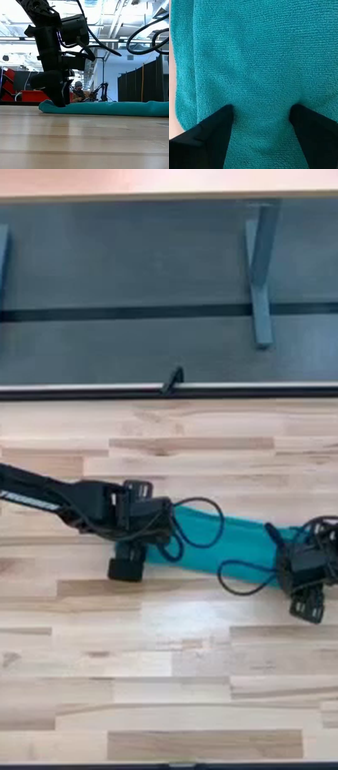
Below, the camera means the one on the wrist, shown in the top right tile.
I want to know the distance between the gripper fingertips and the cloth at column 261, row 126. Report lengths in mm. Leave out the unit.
10
